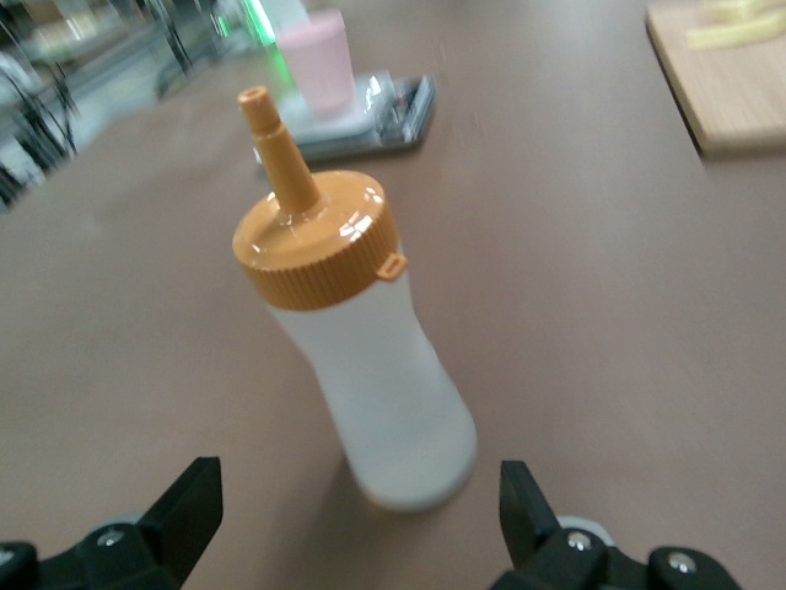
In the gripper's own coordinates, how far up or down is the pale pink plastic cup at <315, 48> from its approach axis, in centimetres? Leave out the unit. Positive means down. -27
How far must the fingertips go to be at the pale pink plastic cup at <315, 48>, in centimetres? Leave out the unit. 45
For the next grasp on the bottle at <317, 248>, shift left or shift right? left
